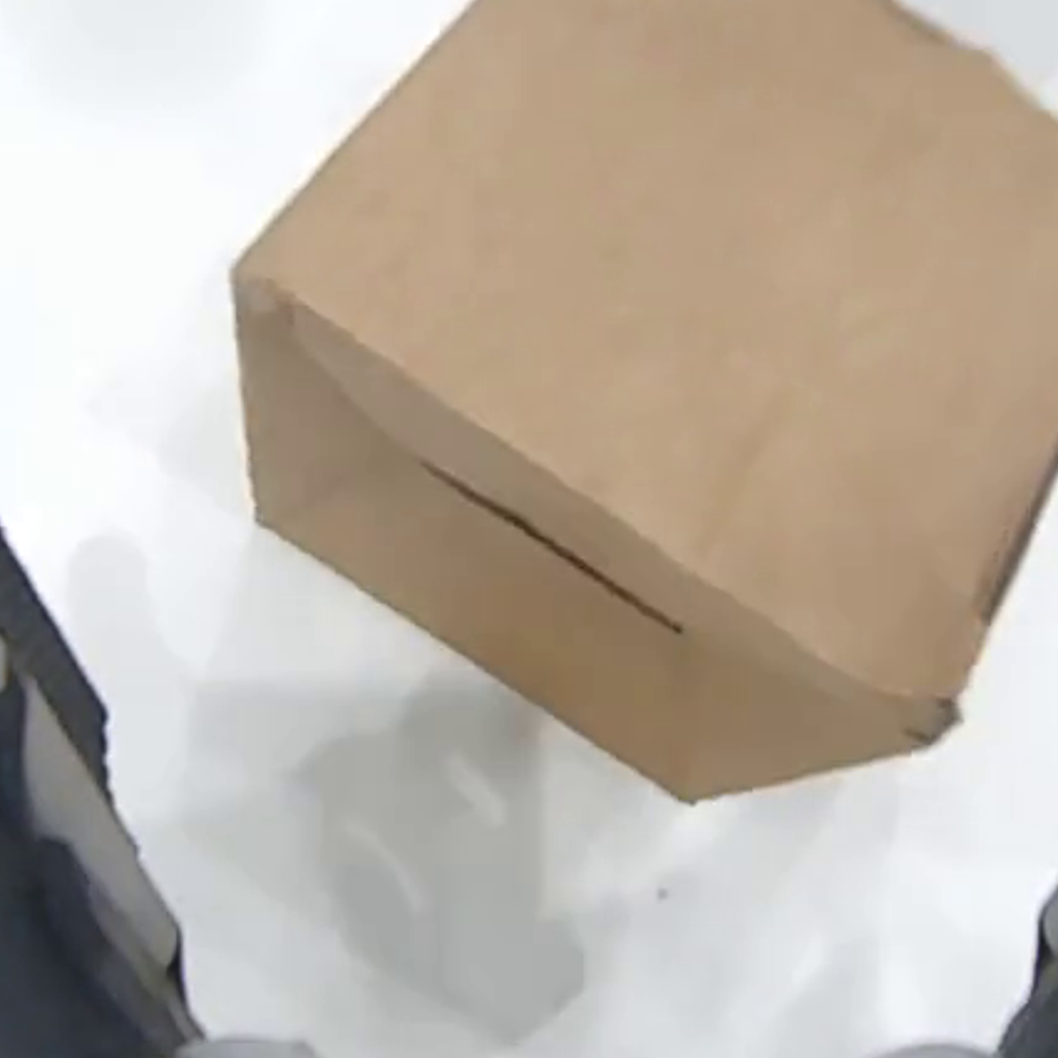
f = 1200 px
Width-wise, the carton comes in at 7.8 cm.
